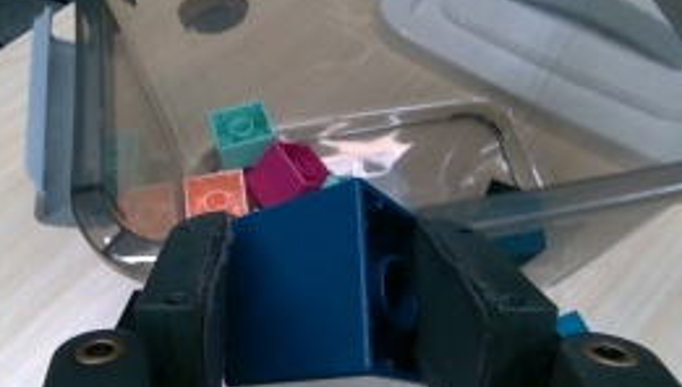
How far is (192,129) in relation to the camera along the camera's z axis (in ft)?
1.117

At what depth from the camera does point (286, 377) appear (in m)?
0.089

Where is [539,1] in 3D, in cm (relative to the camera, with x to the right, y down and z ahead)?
(12.8, -12.5, 39.7)

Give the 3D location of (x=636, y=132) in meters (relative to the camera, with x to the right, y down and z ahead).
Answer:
(0.165, -0.034, 0.345)

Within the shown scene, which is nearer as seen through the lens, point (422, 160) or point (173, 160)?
point (173, 160)

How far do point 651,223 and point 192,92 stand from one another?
0.274 meters

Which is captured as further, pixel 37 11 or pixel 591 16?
pixel 37 11

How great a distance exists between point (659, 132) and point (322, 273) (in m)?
0.316

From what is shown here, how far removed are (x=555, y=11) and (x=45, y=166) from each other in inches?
13.12

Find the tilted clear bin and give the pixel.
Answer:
[113,181]

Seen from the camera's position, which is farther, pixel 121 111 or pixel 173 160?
pixel 173 160

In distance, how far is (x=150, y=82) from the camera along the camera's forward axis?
0.887ft

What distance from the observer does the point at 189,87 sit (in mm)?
360

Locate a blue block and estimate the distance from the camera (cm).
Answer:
(314,299), 9.2 cm

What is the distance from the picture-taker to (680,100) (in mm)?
354

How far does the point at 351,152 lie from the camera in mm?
338

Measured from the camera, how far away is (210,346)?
0.077 metres

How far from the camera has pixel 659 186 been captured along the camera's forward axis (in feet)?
0.587
